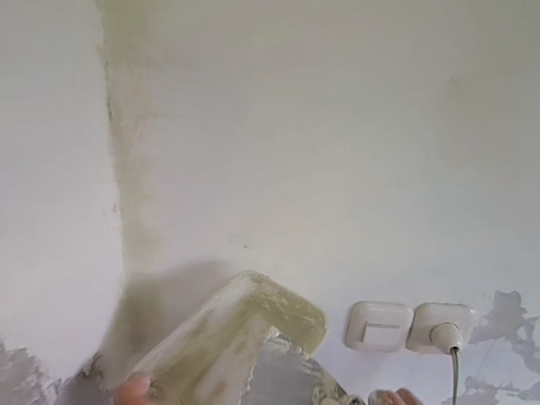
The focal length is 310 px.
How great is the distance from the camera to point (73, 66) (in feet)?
0.905

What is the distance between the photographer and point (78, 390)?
0.325 m

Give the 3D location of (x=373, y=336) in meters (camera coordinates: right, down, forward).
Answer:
(0.139, 0.179, 0.399)

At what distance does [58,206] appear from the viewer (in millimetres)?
265

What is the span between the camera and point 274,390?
28.0 cm

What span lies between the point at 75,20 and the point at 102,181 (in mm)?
143

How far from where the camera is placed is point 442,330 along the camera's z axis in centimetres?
39.0

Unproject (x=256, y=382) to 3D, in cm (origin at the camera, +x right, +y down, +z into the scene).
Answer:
(-1.2, 16.5, 28.1)

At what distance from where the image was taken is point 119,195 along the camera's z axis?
34.8 cm

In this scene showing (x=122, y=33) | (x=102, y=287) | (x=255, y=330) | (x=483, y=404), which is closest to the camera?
(x=122, y=33)

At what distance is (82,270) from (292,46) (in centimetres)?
31.8

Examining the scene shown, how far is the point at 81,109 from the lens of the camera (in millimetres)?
284

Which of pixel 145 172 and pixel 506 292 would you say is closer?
pixel 145 172

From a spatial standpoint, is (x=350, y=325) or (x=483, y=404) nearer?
(x=350, y=325)

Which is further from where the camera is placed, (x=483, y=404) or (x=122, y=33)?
(x=483, y=404)

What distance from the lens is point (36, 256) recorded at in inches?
9.77

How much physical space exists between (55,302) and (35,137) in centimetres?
13.9

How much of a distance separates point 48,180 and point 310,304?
10.46 inches

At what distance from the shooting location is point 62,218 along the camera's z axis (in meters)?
0.271

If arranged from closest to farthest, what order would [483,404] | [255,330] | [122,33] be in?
[122,33], [255,330], [483,404]

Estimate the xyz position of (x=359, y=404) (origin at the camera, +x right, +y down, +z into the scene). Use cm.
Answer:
(8.3, 18.4, 27.4)

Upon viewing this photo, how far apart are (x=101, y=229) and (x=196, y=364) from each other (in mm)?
190

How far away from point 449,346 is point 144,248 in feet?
1.322
